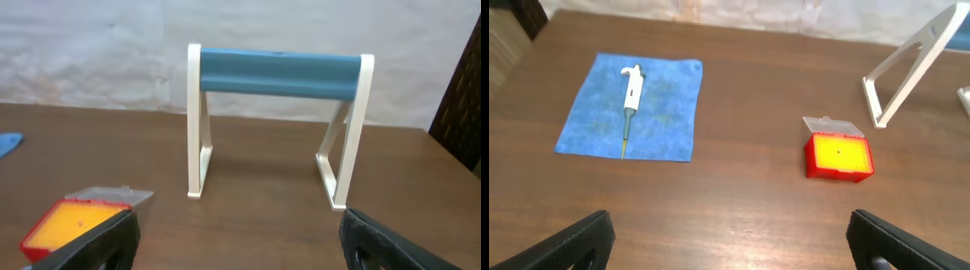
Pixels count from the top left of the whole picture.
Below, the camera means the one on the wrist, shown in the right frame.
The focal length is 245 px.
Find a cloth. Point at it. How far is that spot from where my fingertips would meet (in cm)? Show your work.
Where the fingertips would meet: pixel (724, 225), depth ≈ 9.6 cm
Cloth: pixel (665, 112), depth ≈ 59.7 cm
Ahead = object depth − fingertip depth = 59.7 − 9.6 = 50.1 cm
Right of the fingertips ≈ -14.2 cm
Down from the fingertips ≈ -9.2 cm
Total distance = √(ahead² + right² + down²) = √(50.1² + (-14.2)² + (-9.2)²) = 52.9 cm
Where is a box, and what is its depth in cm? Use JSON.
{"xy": [839, 156], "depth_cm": 50.2}
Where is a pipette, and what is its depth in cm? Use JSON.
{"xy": [630, 94], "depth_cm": 59.1}
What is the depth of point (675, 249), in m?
0.446
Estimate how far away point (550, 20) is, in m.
0.744
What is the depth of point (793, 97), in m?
0.652
